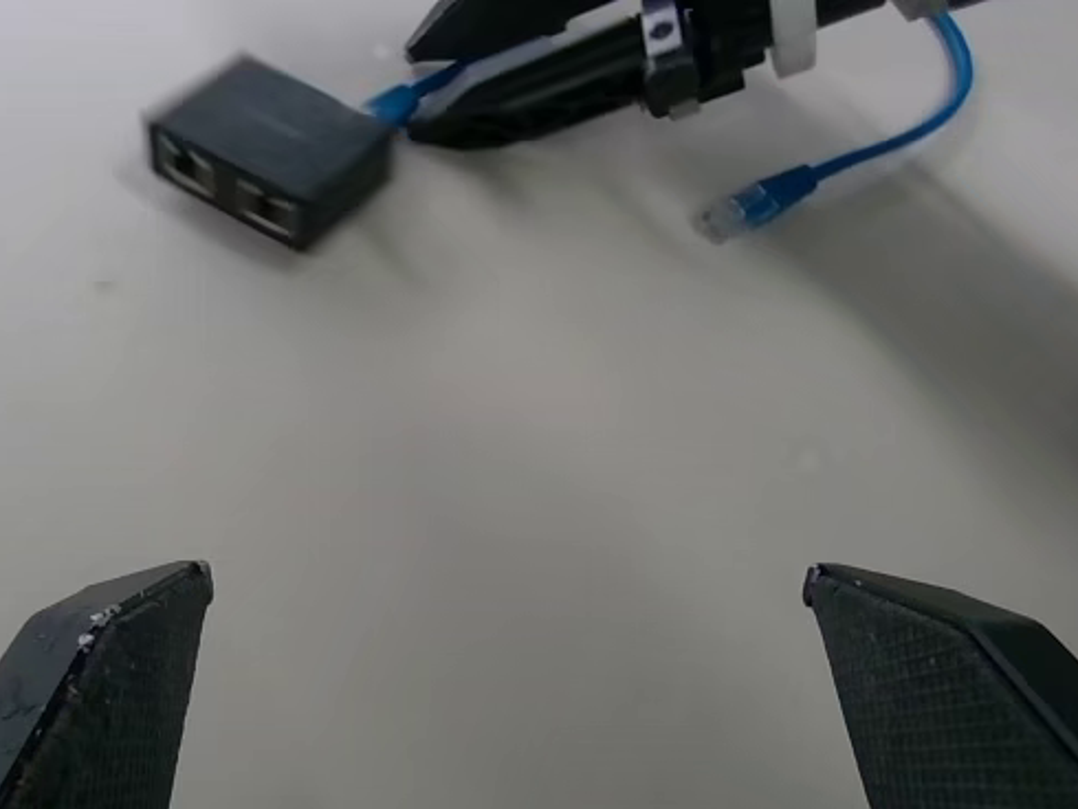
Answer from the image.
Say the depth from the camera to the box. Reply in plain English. From the viewpoint of this photo, the box is 0.220 m away.
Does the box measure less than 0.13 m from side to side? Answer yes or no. Yes.
